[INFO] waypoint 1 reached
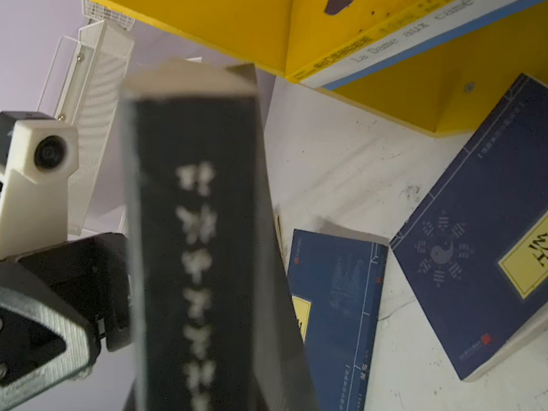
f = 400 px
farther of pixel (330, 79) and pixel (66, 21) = Pixel (66, 21)
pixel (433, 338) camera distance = 39.3 centimetres
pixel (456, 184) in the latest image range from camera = 38.3 centimetres
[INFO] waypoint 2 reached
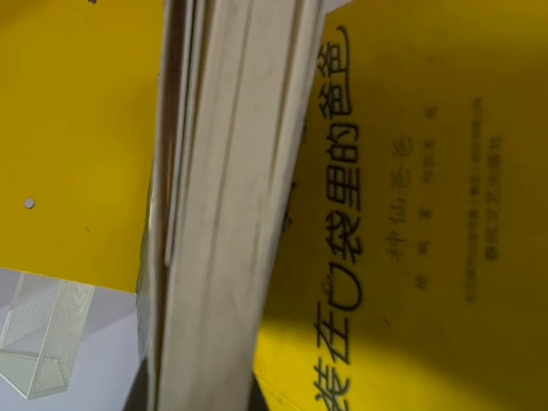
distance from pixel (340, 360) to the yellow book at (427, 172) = 5.9 centimetres
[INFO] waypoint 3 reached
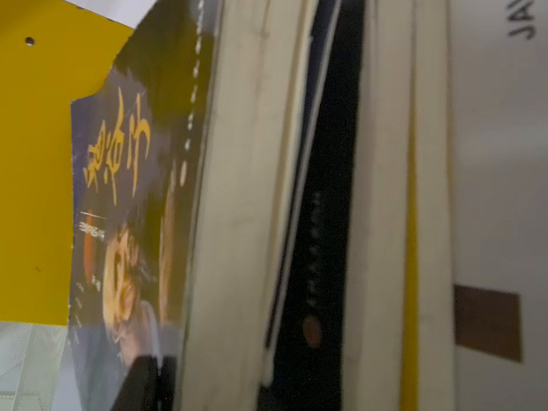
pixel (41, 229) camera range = 23.0 centimetres
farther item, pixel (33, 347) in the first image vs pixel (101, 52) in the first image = Pixel (101, 52) in the first image
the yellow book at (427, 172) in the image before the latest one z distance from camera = 11.9 centimetres
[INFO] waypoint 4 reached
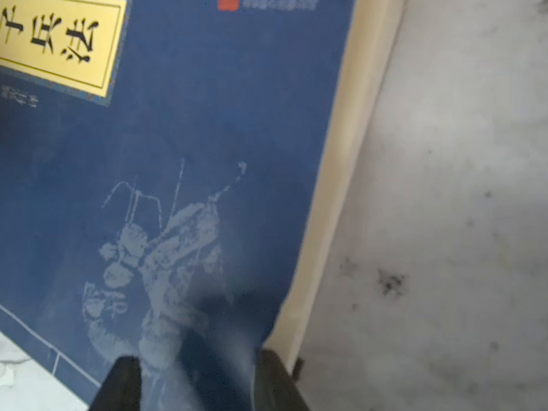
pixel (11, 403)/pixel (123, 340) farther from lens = Pixel (11, 403)
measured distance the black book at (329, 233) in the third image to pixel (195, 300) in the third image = 3.9 centimetres
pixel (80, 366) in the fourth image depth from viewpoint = 11.9 centimetres
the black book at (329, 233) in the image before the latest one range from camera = 9.8 centimetres
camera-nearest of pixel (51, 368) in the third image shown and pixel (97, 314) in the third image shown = Pixel (97, 314) in the third image shown
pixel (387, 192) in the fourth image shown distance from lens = 10.9 centimetres
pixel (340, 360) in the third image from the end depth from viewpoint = 13.5 centimetres
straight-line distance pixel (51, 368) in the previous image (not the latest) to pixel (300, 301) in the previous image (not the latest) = 57.4 centimetres
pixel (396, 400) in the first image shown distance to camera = 41.2 centimetres
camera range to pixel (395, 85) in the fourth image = 10.9 centimetres
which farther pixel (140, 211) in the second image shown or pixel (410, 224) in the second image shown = Pixel (140, 211) in the second image shown
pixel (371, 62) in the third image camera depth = 9.5 centimetres
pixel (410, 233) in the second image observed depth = 12.1 centimetres
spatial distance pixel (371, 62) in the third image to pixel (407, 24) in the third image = 1.6 centimetres
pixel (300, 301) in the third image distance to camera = 10.2 centimetres
